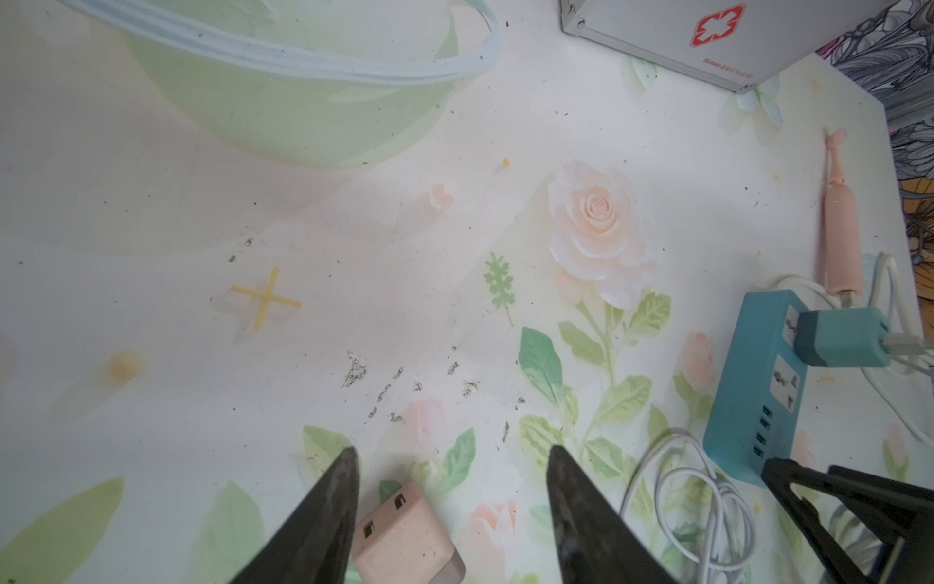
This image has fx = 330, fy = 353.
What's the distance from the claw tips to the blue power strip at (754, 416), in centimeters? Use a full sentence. The blue power strip at (754, 416) lies roughly 28.8 cm from the fingertips.
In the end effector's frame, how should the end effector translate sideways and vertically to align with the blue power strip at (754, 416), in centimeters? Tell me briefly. Move 23.3 cm to the right and 11.6 cm down.
